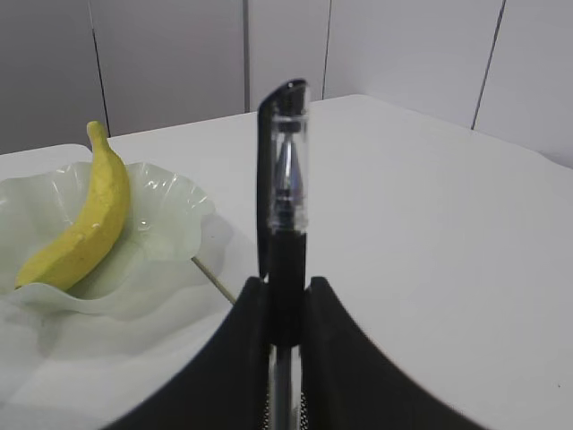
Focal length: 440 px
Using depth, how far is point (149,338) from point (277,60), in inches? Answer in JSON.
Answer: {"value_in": 41.5}
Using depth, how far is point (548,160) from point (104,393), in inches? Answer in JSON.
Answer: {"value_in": 27.5}
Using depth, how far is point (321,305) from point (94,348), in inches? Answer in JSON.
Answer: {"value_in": 11.4}
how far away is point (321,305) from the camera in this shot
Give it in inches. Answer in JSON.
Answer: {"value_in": 3.9}
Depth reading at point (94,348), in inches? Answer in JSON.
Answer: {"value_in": 12.9}
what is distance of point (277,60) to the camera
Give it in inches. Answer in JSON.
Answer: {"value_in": 49.7}
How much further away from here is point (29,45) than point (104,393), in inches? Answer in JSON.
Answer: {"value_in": 29.4}
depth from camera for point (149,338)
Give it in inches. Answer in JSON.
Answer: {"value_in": 13.4}
